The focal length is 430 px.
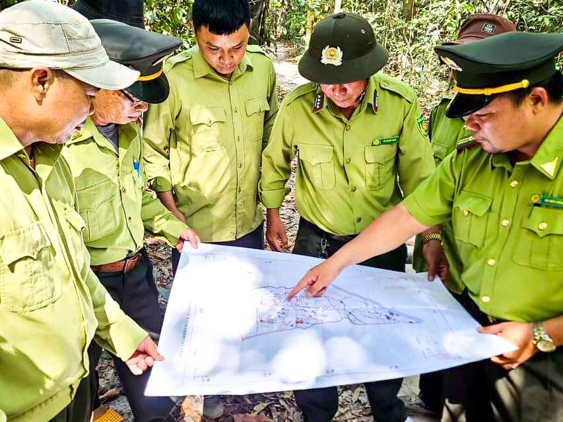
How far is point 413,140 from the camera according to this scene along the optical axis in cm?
211

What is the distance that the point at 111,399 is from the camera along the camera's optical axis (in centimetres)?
253

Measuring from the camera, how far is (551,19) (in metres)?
6.81

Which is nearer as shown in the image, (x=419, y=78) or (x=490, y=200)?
(x=490, y=200)

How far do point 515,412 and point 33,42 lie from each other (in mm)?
1842

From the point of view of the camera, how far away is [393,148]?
2.13 m

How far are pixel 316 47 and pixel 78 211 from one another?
1239 mm

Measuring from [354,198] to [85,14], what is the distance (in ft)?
5.49

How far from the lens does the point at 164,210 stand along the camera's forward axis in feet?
7.00

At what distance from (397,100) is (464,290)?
0.93m

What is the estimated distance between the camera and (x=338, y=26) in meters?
1.89

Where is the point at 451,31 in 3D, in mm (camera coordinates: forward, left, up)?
(7984, -3119, 3309)

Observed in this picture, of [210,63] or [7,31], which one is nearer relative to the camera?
[7,31]

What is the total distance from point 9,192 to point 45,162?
0.19 m

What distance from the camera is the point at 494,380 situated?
1.59 meters

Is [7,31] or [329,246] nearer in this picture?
[7,31]

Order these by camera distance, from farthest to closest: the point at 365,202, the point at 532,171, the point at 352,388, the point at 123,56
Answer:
the point at 352,388 → the point at 365,202 → the point at 123,56 → the point at 532,171

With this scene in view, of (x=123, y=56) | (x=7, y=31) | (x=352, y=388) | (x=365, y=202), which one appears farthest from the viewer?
(x=352, y=388)

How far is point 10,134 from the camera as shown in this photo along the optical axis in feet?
3.46

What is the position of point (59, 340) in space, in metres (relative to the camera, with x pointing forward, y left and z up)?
(1.20, 0.63, -0.36)

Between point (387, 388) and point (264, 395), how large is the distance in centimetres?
78

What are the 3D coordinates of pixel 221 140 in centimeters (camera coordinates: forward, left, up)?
(235, 33, 39)

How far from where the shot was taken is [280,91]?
9122mm
